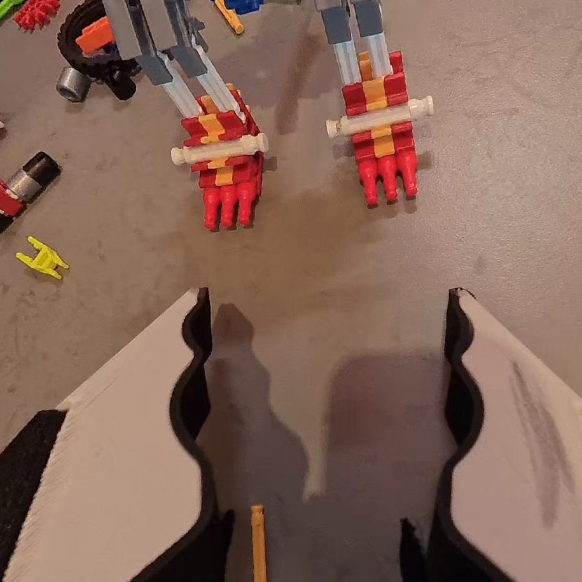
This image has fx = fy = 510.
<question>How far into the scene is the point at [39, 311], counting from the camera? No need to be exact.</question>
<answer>20 cm</answer>
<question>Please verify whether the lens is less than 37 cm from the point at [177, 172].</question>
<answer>Yes</answer>
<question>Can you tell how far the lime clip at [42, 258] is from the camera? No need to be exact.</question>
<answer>20 cm</answer>
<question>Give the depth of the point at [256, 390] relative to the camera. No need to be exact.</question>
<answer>16 cm</answer>
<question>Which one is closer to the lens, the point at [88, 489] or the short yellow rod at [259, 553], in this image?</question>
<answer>The point at [88, 489]</answer>
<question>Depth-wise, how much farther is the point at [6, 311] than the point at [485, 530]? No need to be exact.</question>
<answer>14 cm</answer>
